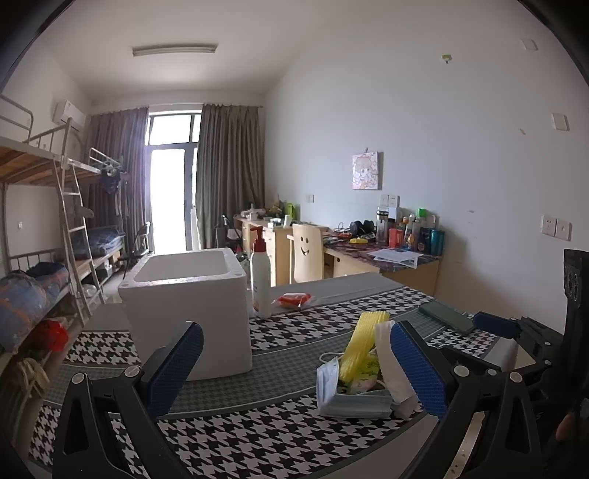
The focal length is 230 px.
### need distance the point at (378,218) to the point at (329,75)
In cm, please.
Around 175.3 cm.

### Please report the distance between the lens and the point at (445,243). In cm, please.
Around 113.0 cm.

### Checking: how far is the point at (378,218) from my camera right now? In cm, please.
About 136.6 cm.

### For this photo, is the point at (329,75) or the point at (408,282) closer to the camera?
The point at (408,282).

